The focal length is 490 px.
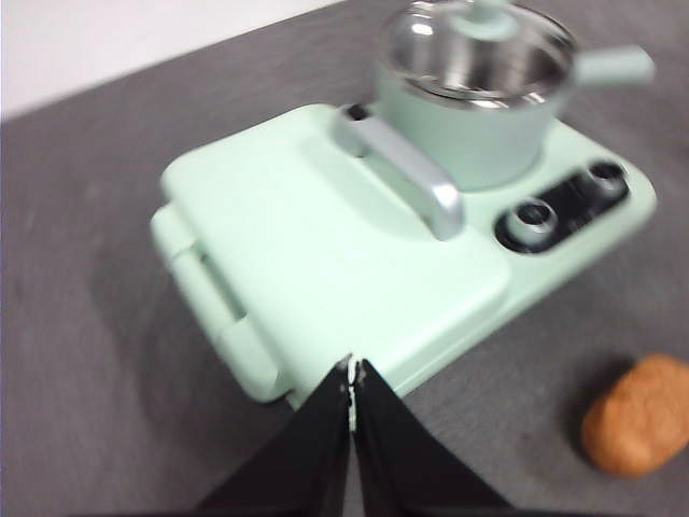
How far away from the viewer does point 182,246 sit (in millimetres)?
363

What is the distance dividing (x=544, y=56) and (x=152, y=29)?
497 mm

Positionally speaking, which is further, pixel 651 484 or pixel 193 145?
pixel 193 145

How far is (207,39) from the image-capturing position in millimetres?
696

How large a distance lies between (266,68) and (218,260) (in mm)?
401

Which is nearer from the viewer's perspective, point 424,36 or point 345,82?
point 424,36

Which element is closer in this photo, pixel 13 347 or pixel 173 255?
pixel 173 255

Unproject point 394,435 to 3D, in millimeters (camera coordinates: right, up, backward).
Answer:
(7, -30, -84)

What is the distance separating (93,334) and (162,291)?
6.3cm

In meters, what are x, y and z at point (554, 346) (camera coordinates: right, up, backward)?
(0.158, -0.068, -0.384)

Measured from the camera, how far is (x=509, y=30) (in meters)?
0.393

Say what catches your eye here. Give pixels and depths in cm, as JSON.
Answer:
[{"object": "steamer", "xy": [474, 102], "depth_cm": 35.2}]

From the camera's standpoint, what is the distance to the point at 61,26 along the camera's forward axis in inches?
22.80

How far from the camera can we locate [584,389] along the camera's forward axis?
0.361 metres

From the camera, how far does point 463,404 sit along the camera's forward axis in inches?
14.14

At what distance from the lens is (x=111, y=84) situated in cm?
64.8

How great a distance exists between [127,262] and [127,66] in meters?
0.341

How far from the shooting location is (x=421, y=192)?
0.336m
